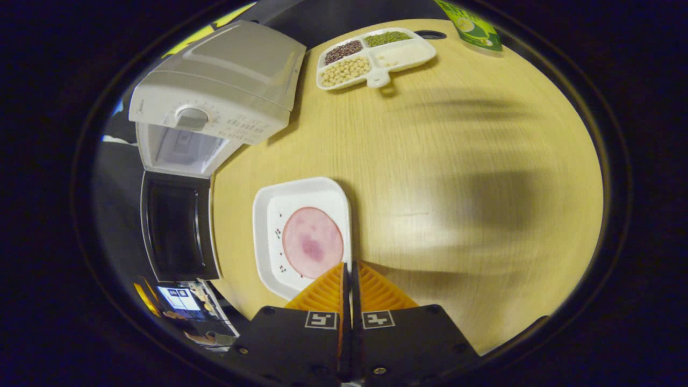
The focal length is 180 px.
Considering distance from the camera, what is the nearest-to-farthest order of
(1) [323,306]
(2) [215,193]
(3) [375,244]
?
(1) [323,306] → (3) [375,244] → (2) [215,193]

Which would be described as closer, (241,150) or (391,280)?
(391,280)

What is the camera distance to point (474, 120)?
0.313 ft

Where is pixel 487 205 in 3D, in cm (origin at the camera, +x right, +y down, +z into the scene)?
(10.1, 0.7, 9.1)

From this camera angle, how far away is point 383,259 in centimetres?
13.2

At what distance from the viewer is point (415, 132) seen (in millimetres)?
124

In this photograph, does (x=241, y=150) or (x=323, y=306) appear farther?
(x=241, y=150)

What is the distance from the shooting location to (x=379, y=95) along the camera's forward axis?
143 mm

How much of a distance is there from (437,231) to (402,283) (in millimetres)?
57

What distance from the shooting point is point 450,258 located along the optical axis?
102mm

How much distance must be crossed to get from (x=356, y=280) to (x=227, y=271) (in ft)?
1.42

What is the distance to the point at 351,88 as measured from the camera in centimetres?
16.2

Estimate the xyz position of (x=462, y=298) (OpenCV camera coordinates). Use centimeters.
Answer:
(9.4, 9.3, 9.0)

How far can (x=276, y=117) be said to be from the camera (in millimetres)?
173

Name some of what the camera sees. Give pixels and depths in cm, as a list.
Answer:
- plate (269, 215): 21.6 cm
- round pink meat slice (312, 242): 16.9 cm

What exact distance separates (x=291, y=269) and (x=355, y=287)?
0.393ft

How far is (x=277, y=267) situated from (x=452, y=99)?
11.68 inches

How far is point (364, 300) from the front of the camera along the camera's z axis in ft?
0.28
